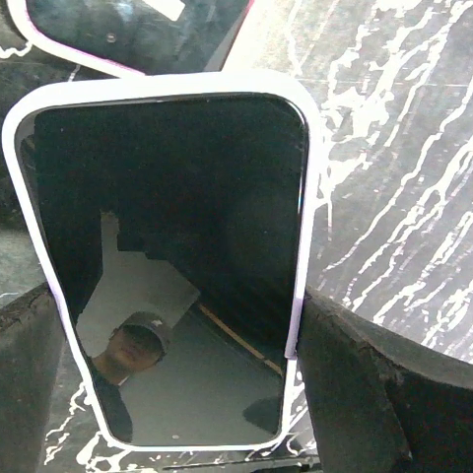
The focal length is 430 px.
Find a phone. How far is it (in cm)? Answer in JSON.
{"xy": [164, 163], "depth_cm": 10.8}
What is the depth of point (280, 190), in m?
0.110
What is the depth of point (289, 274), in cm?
12.3
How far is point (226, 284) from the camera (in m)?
0.126
